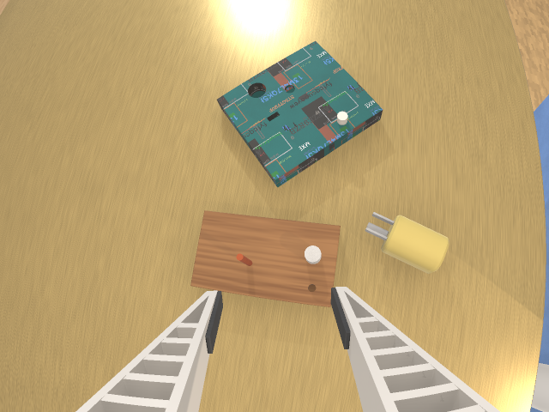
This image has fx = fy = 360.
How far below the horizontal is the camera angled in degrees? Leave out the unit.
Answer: 72
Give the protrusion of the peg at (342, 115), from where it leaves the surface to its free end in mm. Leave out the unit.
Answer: 8
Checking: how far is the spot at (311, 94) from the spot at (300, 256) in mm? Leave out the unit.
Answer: 135
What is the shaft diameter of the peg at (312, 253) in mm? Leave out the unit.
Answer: 12
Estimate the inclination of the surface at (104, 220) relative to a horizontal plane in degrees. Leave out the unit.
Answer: 0
